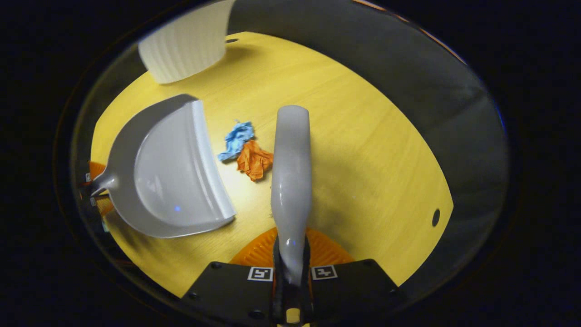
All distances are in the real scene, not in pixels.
Prompt: The point at <324, 118> and the point at <271, 234>: distance?
Response: 184 millimetres

Prompt: How far apart, point to point, are the point at <303, 102> and the point at <238, 256>?
Response: 228 millimetres

Prompt: Determine whether the point at <271, 234> is positioned at a distance of less than 70 millimetres from the camera.
Response: no

Prompt: Camera distance of the point at <238, 256>?
Response: 89 millimetres

